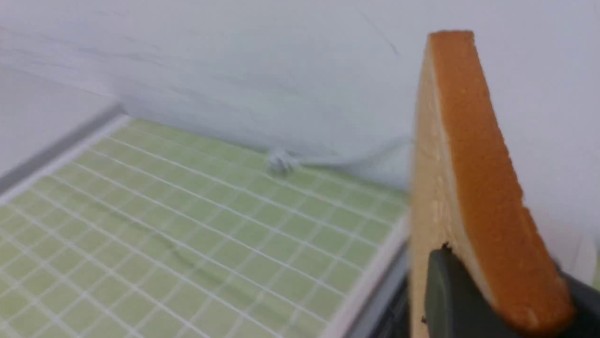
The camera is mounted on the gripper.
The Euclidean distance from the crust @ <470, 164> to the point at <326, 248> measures four hundred thirty-one millimetres.
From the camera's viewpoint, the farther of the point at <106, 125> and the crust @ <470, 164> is the point at <106, 125>.
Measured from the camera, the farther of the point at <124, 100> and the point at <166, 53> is the point at <124, 100>.
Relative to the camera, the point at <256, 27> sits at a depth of five hundred thirty-seven millimetres.
